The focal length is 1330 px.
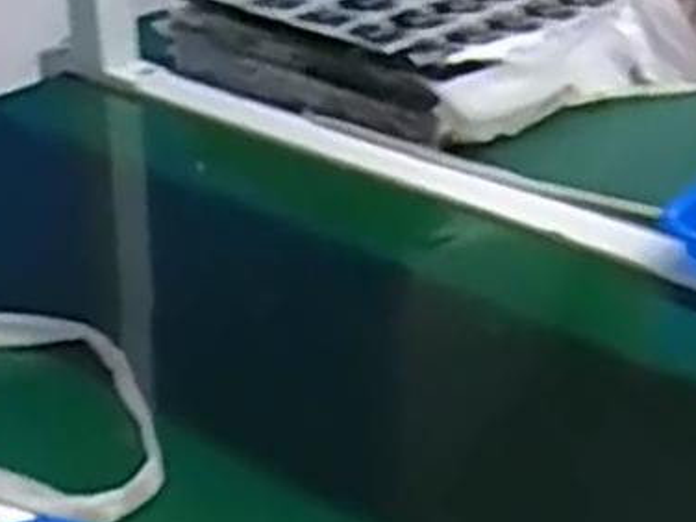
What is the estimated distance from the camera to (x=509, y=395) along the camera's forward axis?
2215mm

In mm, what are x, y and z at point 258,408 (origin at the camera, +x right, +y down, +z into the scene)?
(-140, 230, 2085)

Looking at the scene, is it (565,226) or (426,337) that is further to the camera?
(426,337)

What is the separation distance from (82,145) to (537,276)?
3.536 ft

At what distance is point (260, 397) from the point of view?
2.099 m

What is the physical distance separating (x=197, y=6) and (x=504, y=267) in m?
1.167

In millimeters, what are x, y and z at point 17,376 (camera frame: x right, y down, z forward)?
(-181, 64, 737)

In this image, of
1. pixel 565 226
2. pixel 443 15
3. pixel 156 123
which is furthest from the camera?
pixel 156 123

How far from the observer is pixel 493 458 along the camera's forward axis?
2.112m

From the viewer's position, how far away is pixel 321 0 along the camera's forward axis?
1.042 meters

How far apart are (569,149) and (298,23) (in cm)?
22.7

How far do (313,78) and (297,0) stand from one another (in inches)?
2.80

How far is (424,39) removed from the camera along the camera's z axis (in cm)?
97.2

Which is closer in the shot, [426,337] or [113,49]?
[113,49]

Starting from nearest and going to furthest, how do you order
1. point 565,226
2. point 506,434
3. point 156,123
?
point 565,226 → point 156,123 → point 506,434

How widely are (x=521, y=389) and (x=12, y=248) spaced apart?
46.67 inches

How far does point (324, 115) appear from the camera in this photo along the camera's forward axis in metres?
1.007

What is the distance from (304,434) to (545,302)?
44.1 centimetres

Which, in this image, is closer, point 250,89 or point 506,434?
point 250,89

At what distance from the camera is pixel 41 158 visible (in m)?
1.154

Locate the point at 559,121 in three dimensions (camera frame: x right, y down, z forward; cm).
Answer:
(16.3, -10.7, 102.0)

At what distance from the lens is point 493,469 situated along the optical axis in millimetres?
2093

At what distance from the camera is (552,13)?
101.9cm
